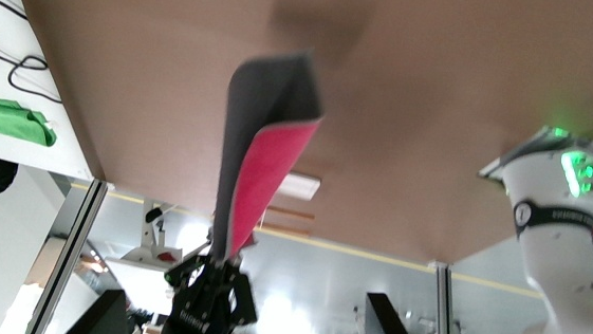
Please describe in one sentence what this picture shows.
A black robotic gripper holds a folded piece of material, grey on one side and pinkish red on the other, in front of a broad brown surface, with part of a white robotic arm visible at the right.

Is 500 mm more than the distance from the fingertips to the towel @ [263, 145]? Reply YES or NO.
YES

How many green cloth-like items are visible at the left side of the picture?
One.

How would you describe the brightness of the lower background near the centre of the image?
Very bright, with overexposed glare.

